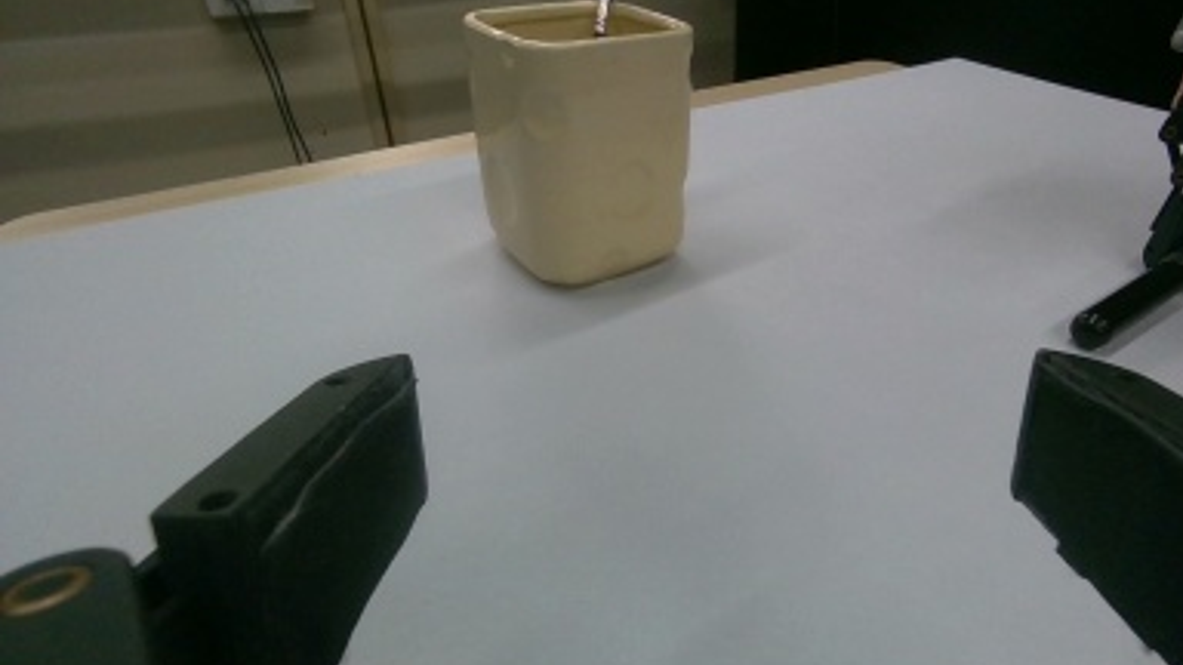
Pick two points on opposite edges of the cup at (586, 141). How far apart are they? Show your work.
Actual size ≈ 9.5 cm
Edge pixels: (478, 150), (687, 134)
Size in the image = √((687 - 478)² + (150 - 134)²) = 210 px
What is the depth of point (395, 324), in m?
0.29
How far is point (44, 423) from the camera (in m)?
0.24
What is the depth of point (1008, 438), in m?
0.24
